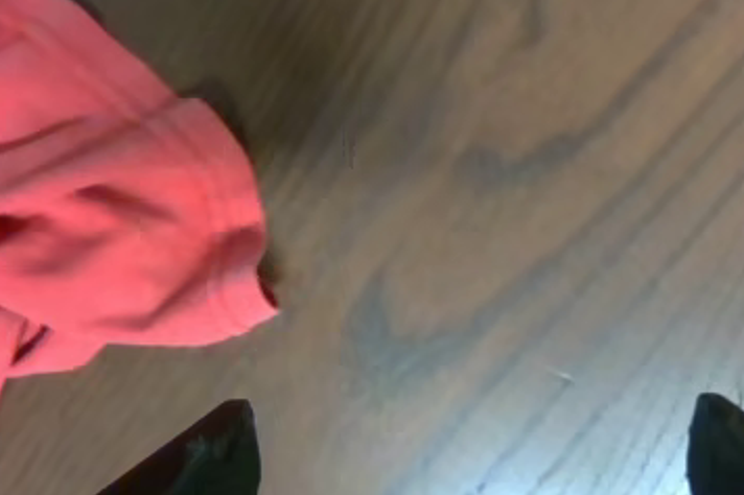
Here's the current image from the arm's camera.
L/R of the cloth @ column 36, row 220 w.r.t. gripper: Left.
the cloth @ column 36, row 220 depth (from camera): 8.8 in.
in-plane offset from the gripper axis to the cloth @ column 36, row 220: 5.7 in to the left, then 1.0 in down.
